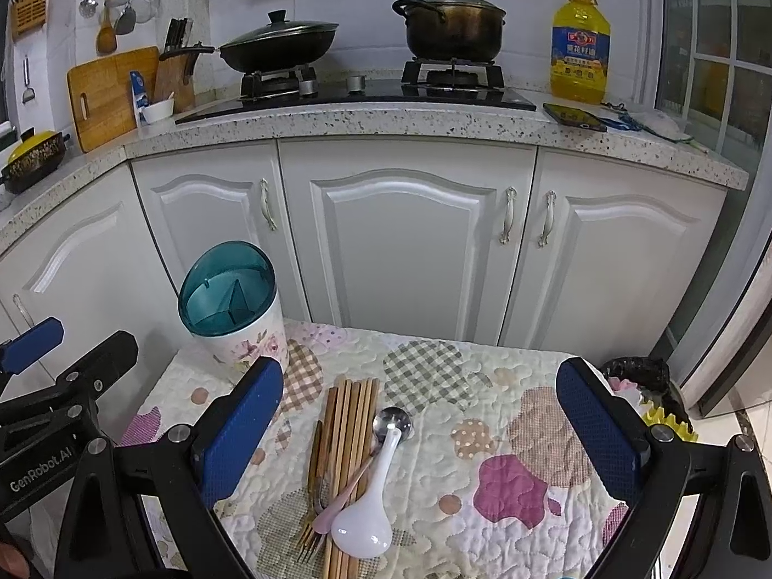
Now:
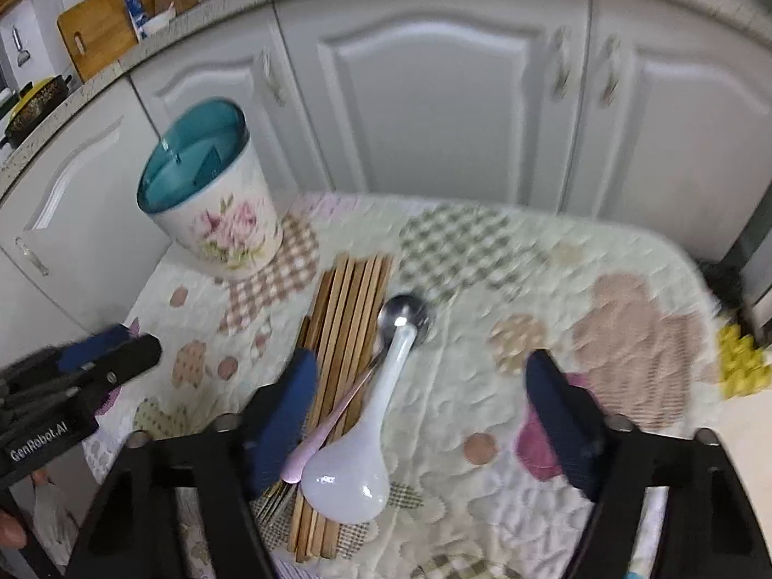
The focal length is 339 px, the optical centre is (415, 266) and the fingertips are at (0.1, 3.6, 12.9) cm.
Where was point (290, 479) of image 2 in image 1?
[321, 531]
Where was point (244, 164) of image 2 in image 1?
[274, 308]
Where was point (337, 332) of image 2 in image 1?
[344, 433]
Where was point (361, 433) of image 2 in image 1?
[368, 499]
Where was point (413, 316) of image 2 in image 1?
[399, 422]
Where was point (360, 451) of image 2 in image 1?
[368, 510]
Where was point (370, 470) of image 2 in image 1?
[377, 522]
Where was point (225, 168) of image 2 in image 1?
[263, 311]
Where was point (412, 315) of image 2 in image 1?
[398, 422]
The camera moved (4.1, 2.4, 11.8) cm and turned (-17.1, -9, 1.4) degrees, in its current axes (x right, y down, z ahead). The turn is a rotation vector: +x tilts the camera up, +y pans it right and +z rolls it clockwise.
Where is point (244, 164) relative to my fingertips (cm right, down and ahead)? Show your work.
Same point in image 1: (274, 308)
Lens distortion: too large to triangulate
Depth ≈ 23.8 cm
Right of the camera ≈ -13.6 cm
Down from the camera ≈ -8.1 cm
Offset = (right, down, depth) - fingertips = (-13.6, -8.1, 23.8) - (0.1, 3.6, 12.9) = (-13.7, -11.7, 10.9) cm
Between the fingers? no
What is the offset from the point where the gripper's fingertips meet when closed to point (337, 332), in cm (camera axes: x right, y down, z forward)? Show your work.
Same point in image 1: (344, 433)
Lens distortion: too large to triangulate
Depth ≈ 24.7 cm
Right of the camera ≈ -5.8 cm
Down from the camera ≈ 5.0 cm
Offset = (right, down, depth) - fingertips = (-5.8, 5.0, 24.7) - (0.1, 3.6, 12.9) = (-5.9, 1.4, 11.8) cm
Between the fingers? no
